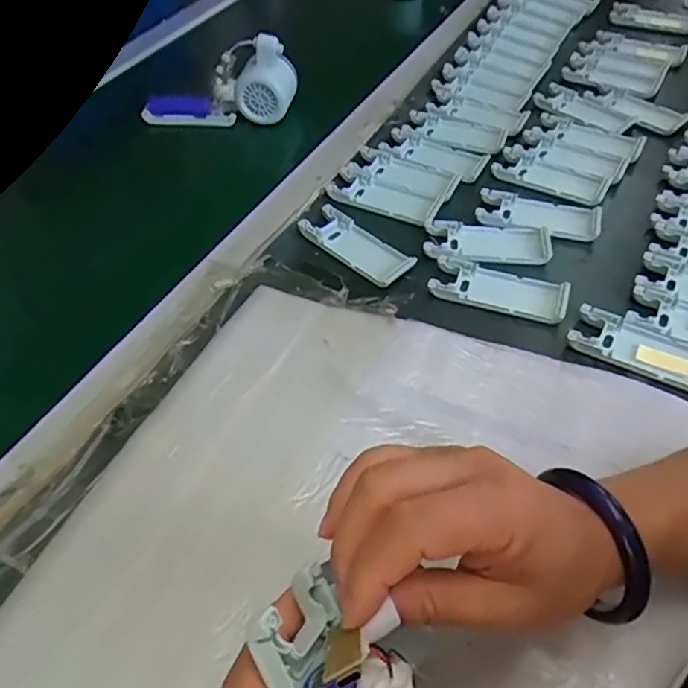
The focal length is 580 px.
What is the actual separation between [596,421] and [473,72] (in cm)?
47.2

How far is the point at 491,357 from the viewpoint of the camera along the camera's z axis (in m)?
0.408

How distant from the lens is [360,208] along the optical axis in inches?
21.04

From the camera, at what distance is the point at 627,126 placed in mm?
609

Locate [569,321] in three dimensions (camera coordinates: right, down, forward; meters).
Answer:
(0.172, -0.017, 0.444)

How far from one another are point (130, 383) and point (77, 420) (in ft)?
0.140

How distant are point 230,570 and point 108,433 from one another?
0.128 meters

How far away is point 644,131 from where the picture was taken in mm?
594

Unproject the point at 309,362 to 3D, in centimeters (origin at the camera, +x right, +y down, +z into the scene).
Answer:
(-2.5, 1.3, 41.4)

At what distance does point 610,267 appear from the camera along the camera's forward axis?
1.586 feet

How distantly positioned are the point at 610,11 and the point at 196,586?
0.833 metres

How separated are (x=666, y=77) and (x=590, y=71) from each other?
3.24 inches

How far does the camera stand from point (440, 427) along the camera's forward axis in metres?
0.380

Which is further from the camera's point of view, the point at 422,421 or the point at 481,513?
the point at 422,421

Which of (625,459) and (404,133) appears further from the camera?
(404,133)

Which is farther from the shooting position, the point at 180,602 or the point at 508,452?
the point at 508,452

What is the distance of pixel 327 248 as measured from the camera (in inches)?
19.55

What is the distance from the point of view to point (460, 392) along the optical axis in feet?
1.295

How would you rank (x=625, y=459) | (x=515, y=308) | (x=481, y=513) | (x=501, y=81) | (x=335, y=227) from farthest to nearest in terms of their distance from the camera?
(x=501, y=81), (x=335, y=227), (x=515, y=308), (x=625, y=459), (x=481, y=513)

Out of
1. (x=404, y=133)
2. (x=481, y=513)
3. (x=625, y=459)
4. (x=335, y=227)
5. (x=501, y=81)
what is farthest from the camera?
(x=501, y=81)

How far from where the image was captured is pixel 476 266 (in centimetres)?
47.6

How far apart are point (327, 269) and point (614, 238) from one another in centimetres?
25.0

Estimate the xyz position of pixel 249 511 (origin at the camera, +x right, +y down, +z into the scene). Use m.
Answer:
(-0.056, 0.099, 0.345)
